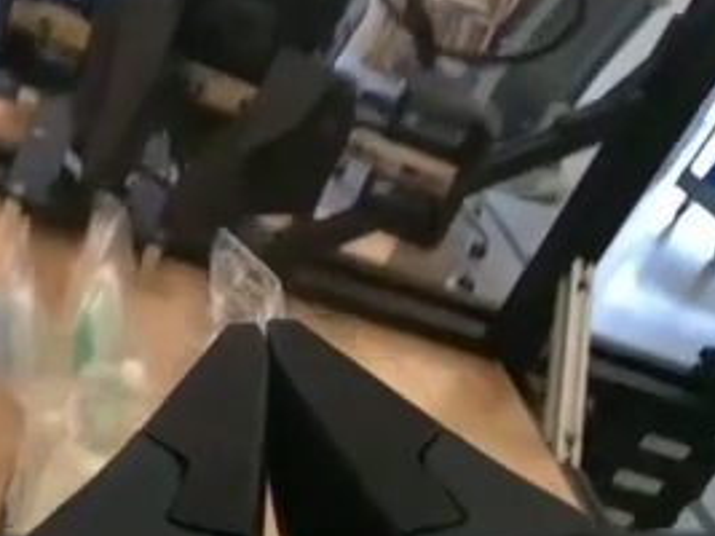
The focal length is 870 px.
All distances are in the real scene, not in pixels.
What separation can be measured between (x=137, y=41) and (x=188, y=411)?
22.0cm

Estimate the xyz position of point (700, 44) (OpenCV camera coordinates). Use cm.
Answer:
(22.9, -15.4, 63.4)

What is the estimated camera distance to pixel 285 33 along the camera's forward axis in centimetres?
29.8

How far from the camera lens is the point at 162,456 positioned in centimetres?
6.9

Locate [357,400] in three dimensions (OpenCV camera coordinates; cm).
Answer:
(0.0, 1.2, 8.4)

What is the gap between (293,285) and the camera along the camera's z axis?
67.8 cm

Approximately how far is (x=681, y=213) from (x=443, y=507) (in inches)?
194.74

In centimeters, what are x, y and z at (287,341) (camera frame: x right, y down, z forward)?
(-0.8, 0.8, 9.9)

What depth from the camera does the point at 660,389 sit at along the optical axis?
800 millimetres

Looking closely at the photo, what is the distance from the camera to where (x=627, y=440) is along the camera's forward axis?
805 millimetres

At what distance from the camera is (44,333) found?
0.677 ft

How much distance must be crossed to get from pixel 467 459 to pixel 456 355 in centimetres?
66.3

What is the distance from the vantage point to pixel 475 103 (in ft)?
0.988

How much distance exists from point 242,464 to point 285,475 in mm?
23

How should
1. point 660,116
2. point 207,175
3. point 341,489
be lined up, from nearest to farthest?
point 341,489 < point 207,175 < point 660,116

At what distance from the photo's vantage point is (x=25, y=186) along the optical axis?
1.945 feet

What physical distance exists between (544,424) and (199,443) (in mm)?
637

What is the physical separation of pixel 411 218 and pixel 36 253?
33.9 centimetres

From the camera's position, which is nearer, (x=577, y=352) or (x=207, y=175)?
(x=207, y=175)

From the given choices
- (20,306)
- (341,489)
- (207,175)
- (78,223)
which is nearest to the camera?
(341,489)

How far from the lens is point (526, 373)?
74.1cm

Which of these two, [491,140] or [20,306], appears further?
[491,140]
